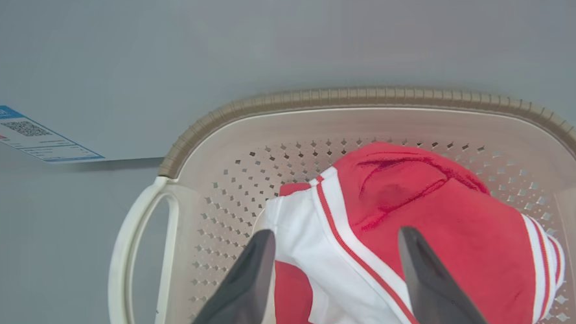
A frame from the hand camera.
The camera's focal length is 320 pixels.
Q: Who is nearer to the camera, the spot at pixel (247, 223) or the loop handle at pixel (120, 278)?
A: the loop handle at pixel (120, 278)
Q: Is the spot at pixel (216, 74) farther from the camera than the spot at pixel (191, 109), or is it the other way around?
A: the spot at pixel (191, 109)
Q: Please determine whether the spot at pixel (247, 122) is closer to the camera than the spot at pixel (254, 180).
A: yes
Q: I want to know how far the spot at pixel (564, 304) is from the camera. (Unit: centimetres)
A: 16.8 centimetres
Q: Depth estimate for the spot at pixel (539, 43), please. (Unit: centimetres)
A: 17.3 centimetres
